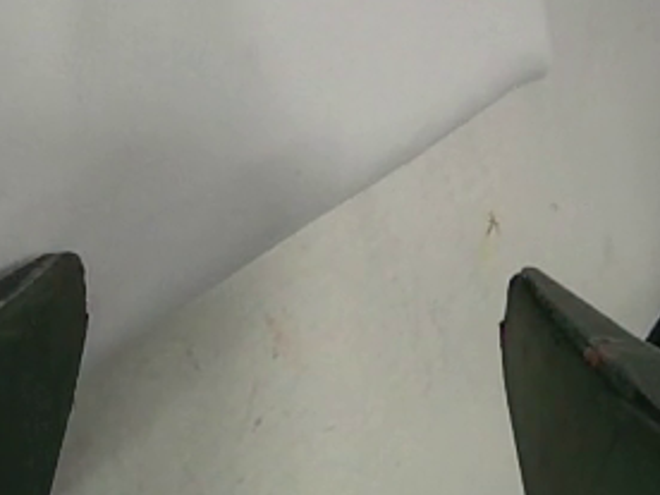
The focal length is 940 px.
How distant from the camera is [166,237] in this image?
0.17m

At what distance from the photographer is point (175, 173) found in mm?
176

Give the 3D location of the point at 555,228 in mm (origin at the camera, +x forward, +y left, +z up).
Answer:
(323, -77, 7)

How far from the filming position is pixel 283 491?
0.21 m

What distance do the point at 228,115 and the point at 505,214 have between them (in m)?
0.13

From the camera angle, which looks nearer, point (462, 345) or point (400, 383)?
point (400, 383)

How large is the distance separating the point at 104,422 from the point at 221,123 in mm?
60

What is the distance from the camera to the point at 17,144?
14.7 centimetres

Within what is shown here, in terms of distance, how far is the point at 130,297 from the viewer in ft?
0.56

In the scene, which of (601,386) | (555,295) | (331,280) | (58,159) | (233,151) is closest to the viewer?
(601,386)

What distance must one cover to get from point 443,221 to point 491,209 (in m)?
0.03

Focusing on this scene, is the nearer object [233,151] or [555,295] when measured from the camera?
[555,295]

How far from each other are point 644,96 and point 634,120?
0.01m

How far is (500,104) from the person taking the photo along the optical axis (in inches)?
11.15

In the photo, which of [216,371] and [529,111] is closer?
[216,371]

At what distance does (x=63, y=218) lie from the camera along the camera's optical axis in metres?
0.15

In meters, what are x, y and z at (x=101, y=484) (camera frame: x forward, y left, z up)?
(0.168, 0.040, -0.041)

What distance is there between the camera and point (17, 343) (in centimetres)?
12.0

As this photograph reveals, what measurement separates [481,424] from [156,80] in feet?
0.54

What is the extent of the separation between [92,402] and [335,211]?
0.08m

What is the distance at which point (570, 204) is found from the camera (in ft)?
1.09

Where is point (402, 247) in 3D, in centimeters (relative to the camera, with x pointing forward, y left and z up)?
(24.4, -1.9, 0.0)

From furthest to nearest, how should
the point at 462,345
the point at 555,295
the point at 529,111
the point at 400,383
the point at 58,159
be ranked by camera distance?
1. the point at 529,111
2. the point at 462,345
3. the point at 400,383
4. the point at 58,159
5. the point at 555,295
